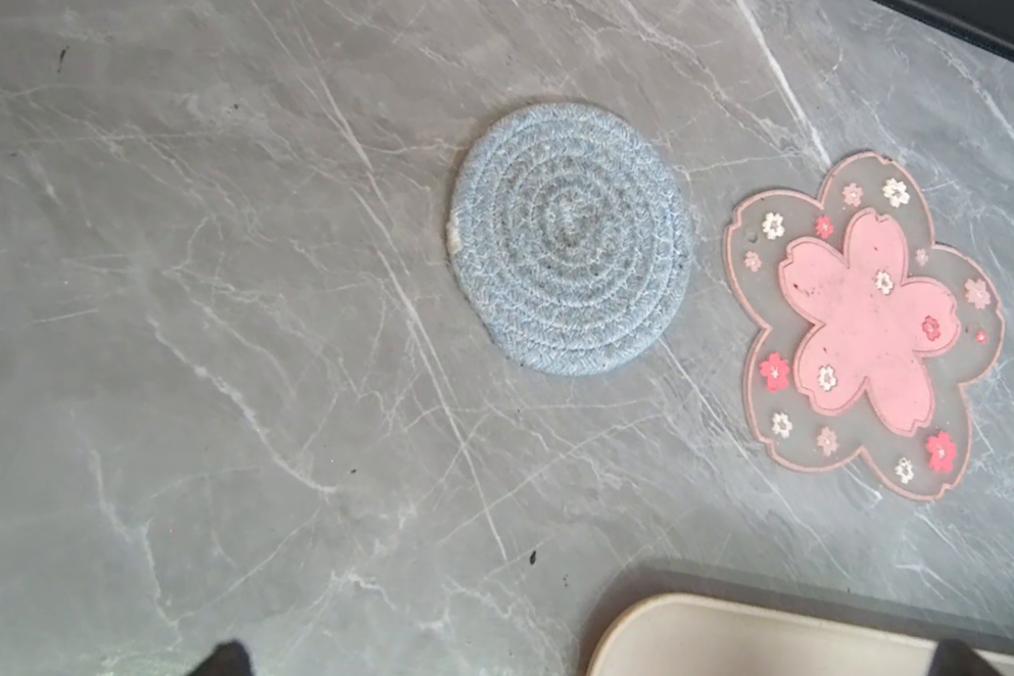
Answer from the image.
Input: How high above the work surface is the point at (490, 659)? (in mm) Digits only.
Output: 0
